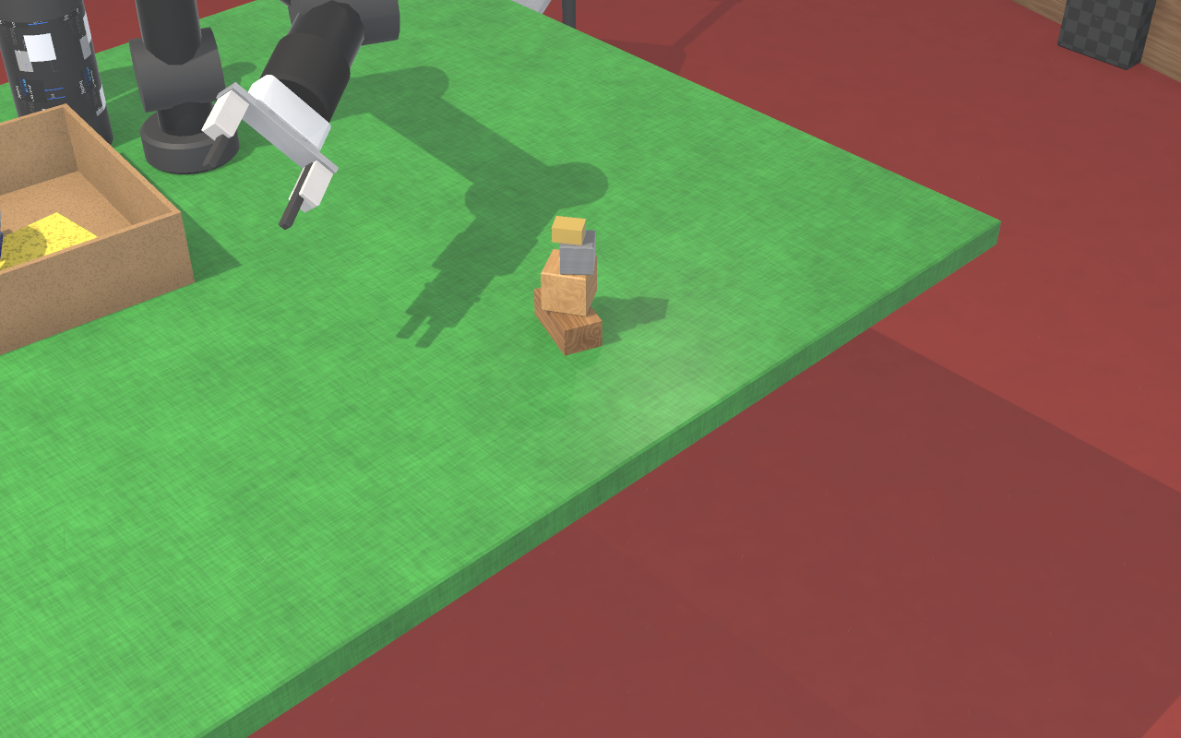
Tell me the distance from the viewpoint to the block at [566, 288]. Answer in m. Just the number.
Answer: 1.22
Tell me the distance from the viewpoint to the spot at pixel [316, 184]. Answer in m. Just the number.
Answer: 1.14
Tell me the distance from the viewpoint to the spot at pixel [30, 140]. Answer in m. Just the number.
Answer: 1.43
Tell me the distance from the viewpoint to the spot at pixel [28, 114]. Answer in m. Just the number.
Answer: 1.42
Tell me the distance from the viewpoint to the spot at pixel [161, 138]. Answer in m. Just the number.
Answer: 1.47
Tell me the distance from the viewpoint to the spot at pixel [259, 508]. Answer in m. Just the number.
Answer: 1.09
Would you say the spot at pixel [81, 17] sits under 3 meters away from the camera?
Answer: Yep.
